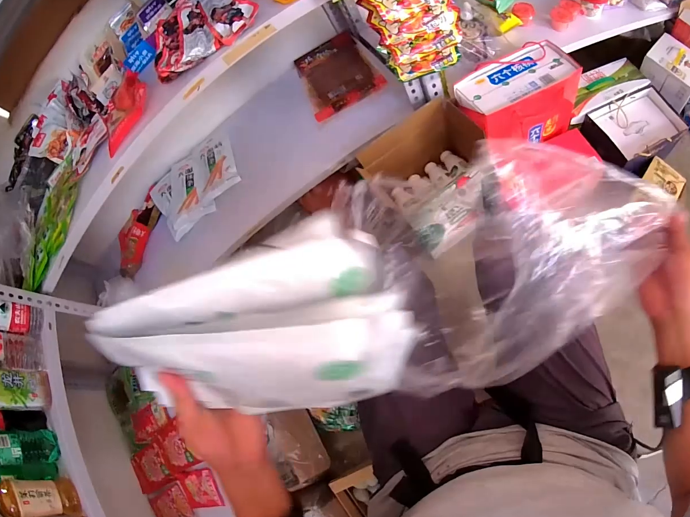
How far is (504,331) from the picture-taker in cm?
38.6

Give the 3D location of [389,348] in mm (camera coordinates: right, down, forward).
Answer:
(29, 59, 223)

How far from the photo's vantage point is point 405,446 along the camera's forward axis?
41.7 centimetres

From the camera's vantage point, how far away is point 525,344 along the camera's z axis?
0.368m

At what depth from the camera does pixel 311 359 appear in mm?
220

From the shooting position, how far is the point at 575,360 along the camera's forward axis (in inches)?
14.06

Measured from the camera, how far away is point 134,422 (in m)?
0.825

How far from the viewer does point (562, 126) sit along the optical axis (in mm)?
721

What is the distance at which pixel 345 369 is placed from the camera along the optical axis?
0.222 metres

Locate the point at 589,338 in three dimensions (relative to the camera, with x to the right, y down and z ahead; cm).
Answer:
(30.7, 9.8, 35.8)

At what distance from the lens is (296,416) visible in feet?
2.857

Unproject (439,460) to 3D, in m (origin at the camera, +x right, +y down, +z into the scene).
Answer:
(0.111, 0.259, 0.384)
